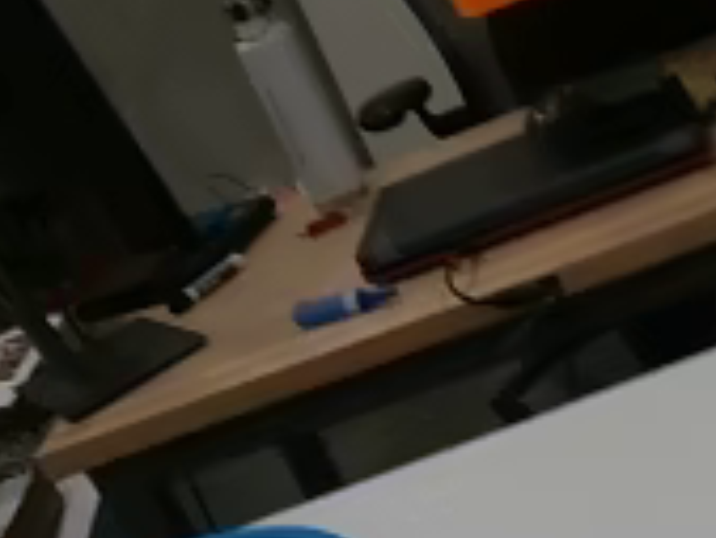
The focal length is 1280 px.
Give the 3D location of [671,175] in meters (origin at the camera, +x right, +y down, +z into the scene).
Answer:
(0.296, -0.089, 1.206)

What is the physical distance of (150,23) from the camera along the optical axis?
178.7cm

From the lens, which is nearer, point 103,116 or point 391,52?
point 103,116

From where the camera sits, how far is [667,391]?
0.61m

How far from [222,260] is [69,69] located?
0.30 metres

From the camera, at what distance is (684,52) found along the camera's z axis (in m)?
1.56

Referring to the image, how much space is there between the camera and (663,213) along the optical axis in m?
1.14

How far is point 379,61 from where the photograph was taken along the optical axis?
3.28 metres

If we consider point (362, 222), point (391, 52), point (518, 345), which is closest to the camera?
point (518, 345)

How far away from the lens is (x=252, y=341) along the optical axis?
1313 millimetres

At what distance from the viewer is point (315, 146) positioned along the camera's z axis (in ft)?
5.07

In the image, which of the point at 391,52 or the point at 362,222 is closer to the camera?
the point at 362,222

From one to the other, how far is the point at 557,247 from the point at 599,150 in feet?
0.45

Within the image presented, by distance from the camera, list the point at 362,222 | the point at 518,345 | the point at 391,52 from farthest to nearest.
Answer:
1. the point at 391,52
2. the point at 362,222
3. the point at 518,345

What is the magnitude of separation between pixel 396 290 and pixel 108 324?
1.506 ft

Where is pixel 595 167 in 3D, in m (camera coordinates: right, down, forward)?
(0.226, -0.097, 1.221)

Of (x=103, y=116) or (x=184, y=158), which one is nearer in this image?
(x=103, y=116)

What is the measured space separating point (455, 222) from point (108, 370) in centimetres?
41.1

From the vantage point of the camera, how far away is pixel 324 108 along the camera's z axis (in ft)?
5.03

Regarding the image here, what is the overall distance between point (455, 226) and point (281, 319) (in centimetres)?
21.0

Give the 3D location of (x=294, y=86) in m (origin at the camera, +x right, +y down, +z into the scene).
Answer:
(-0.072, -0.210, 1.518)

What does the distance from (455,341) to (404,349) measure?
4.8 centimetres

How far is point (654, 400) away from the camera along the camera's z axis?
0.61 meters
